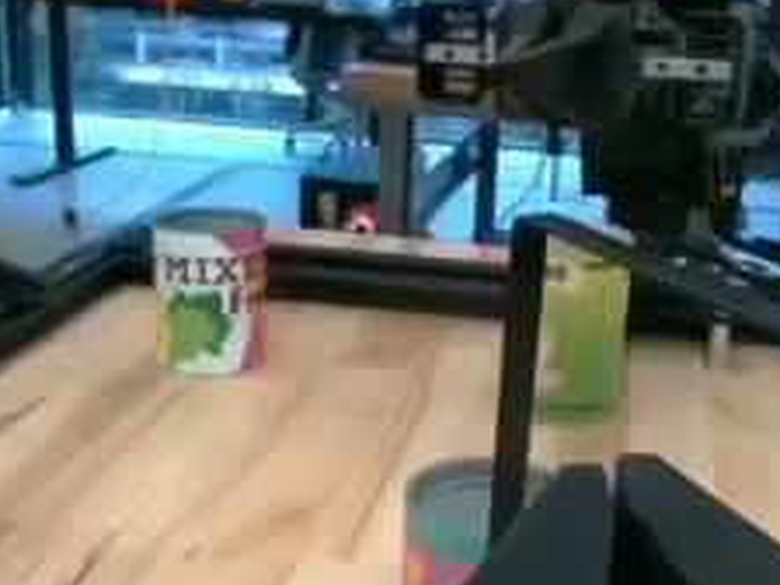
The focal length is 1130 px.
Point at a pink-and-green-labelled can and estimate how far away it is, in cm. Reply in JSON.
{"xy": [207, 242], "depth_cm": 63.7}
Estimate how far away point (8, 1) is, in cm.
494.3
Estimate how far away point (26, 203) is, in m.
4.128
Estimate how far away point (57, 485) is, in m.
0.512
